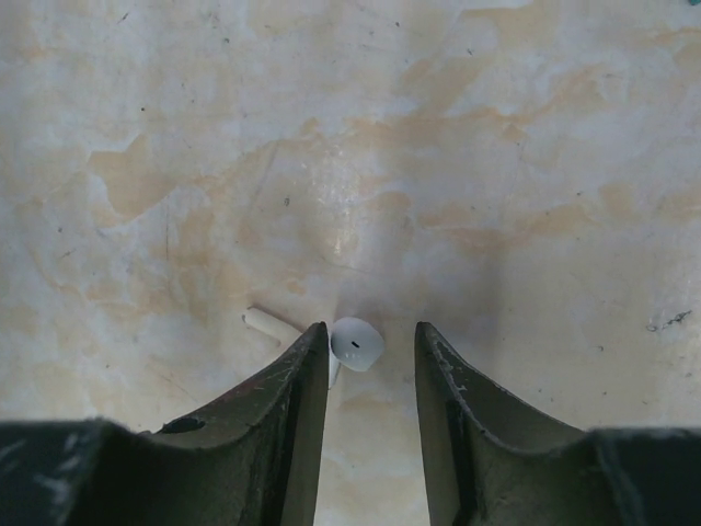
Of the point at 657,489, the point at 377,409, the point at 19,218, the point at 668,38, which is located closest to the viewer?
the point at 657,489

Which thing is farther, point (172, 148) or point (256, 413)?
point (172, 148)

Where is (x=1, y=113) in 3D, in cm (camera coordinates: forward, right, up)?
(21.0, -14.7, 6.3)

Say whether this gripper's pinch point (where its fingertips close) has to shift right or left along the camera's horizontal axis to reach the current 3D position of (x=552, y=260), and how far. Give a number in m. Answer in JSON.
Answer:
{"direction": "right", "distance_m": 0.051}

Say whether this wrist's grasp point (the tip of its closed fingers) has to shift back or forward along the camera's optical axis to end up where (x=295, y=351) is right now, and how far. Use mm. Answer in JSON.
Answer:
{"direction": "back", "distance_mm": 35}

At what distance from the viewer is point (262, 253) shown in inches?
6.67

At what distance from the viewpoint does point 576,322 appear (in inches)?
5.18

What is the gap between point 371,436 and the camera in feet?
0.539

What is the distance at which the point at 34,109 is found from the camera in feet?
0.662

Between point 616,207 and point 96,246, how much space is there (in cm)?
19.2

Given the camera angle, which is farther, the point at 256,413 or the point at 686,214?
the point at 686,214

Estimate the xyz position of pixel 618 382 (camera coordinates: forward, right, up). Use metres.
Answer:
(0.129, 0.077, -0.034)

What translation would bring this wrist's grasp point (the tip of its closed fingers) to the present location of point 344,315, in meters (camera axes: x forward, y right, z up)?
(0.012, -0.009, 0.004)

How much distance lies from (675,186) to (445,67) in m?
0.070

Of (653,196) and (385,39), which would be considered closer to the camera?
(653,196)

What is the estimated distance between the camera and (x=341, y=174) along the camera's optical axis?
0.153 m

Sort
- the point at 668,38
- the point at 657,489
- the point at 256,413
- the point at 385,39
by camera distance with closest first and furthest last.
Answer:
the point at 657,489, the point at 256,413, the point at 668,38, the point at 385,39

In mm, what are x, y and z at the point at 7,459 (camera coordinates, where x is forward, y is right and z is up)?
(33, -23, -13)

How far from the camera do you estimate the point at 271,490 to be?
6.4 centimetres

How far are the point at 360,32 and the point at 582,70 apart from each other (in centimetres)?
6.5

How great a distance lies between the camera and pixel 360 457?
168 millimetres

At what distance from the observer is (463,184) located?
0.138 metres

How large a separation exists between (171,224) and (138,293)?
34 millimetres

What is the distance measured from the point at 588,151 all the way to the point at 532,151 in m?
0.015

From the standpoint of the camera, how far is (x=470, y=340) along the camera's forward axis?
14.5 cm

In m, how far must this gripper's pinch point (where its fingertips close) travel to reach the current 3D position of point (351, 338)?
0.014

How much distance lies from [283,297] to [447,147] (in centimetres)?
7.6
